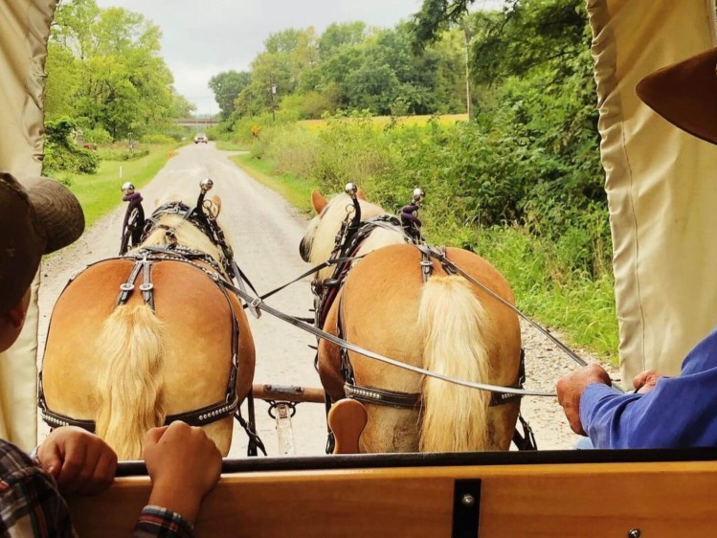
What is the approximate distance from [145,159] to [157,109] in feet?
2.75

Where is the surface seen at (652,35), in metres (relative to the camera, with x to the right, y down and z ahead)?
(1.00, -0.79, 2.37)

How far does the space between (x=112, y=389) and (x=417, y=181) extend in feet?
25.4

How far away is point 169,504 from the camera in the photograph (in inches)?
40.2

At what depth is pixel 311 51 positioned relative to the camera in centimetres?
1079

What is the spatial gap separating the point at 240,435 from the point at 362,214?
198cm

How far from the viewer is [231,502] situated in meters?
1.10

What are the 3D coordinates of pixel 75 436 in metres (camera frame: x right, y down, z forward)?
(-0.44, 0.26, 1.06)

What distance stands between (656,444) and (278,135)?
10.2 metres

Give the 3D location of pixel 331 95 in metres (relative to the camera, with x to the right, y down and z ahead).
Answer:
(-0.43, -2.79, 11.10)

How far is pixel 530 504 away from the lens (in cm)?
112

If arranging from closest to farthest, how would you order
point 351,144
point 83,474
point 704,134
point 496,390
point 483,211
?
point 83,474
point 704,134
point 496,390
point 483,211
point 351,144

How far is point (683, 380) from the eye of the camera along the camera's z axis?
3.87 feet

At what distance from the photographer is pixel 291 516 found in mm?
1114

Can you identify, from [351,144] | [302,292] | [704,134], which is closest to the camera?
[704,134]

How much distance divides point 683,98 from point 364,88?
34.3 feet

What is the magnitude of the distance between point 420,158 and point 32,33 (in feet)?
25.8

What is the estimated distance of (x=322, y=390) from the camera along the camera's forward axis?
344 centimetres

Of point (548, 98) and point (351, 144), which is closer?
point (548, 98)

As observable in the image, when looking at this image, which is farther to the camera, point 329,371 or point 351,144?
point 351,144

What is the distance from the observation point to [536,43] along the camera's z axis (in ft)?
22.8

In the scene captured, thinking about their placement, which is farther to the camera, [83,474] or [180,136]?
[180,136]

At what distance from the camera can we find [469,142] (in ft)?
29.4
